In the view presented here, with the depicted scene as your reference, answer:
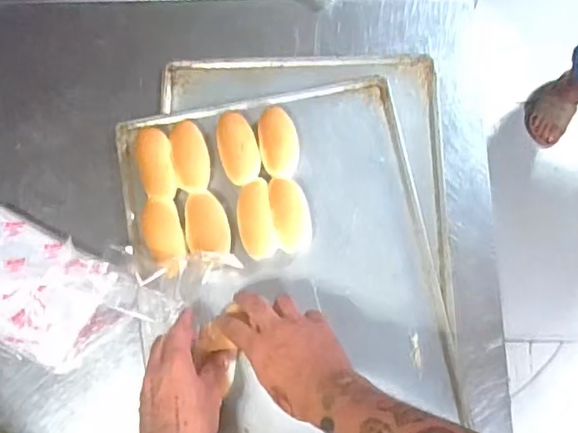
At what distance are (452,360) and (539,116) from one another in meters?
0.927

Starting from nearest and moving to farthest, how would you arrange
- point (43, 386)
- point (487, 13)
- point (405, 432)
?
point (405, 432) < point (43, 386) < point (487, 13)

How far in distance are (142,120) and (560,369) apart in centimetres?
107.7

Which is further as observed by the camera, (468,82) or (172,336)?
(468,82)

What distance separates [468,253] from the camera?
64.2 cm

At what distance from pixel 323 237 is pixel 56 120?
345 mm

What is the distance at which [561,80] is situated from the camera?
4.465 ft

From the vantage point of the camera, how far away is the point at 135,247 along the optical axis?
0.644 metres

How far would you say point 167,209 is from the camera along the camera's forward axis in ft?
2.115

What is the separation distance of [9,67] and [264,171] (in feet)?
1.116

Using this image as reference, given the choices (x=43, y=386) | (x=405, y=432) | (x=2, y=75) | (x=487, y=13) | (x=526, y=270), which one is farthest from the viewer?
(x=487, y=13)

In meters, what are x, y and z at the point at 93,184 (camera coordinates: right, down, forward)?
(-0.227, -0.037, 0.679)

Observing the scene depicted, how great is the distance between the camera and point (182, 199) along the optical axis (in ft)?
2.138

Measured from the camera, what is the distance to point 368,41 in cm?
70.1

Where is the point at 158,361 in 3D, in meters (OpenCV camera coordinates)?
(-0.124, 0.138, 0.554)

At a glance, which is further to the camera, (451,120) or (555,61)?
(555,61)

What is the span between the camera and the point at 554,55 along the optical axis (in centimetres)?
140.4

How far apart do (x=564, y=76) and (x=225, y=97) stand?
99.2 cm

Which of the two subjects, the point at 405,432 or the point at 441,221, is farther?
the point at 441,221

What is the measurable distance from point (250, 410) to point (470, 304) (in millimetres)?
261

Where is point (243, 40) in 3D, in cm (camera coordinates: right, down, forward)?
(-5.6, -21.7, 71.8)

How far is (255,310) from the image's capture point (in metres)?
0.571

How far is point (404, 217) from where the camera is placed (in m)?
0.653
